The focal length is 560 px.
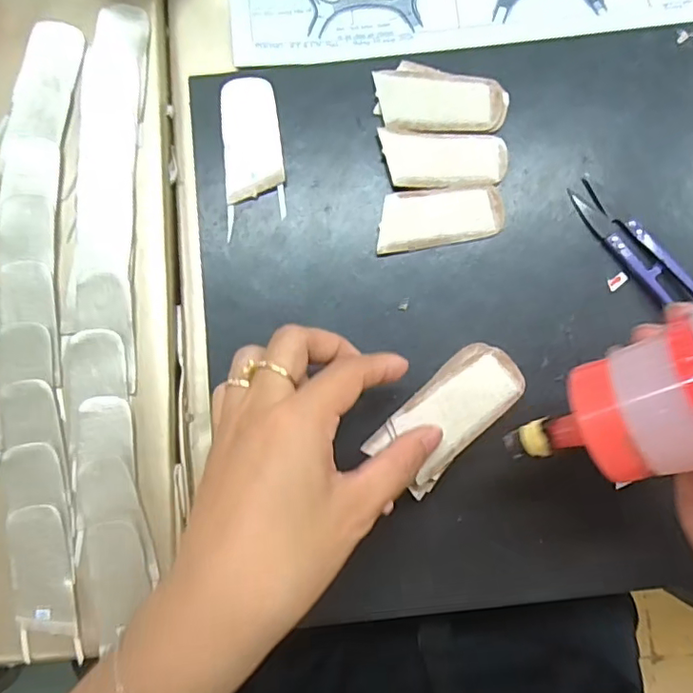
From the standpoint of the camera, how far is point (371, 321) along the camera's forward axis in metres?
0.301

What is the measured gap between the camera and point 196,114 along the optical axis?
0.311 m

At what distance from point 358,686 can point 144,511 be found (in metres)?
0.174

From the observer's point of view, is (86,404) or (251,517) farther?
(86,404)

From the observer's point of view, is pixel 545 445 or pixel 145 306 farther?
pixel 145 306

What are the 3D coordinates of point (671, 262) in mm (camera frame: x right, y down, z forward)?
(173, -45, 296)

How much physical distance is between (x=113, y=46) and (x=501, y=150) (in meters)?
0.235

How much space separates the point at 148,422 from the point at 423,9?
295 millimetres

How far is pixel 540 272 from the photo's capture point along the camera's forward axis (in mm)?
301

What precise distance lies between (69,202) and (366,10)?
211 millimetres

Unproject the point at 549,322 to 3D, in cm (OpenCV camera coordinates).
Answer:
(10.9, -1.3, 30.0)

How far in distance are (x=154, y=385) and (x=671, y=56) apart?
0.345 meters

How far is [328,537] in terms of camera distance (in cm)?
20.4

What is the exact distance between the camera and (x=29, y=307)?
0.313m

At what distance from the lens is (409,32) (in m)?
0.338

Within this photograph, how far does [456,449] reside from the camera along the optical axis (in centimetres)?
26.1

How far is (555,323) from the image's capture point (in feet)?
0.983

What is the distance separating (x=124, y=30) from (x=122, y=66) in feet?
0.078

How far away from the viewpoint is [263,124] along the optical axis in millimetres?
308

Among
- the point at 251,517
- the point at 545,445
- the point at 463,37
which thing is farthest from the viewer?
the point at 463,37

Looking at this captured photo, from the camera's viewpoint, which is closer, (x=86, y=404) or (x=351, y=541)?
(x=351, y=541)

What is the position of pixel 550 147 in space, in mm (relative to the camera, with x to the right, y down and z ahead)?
(113, -111, 308)

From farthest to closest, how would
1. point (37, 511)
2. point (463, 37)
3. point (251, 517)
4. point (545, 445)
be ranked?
point (463, 37) → point (37, 511) → point (545, 445) → point (251, 517)
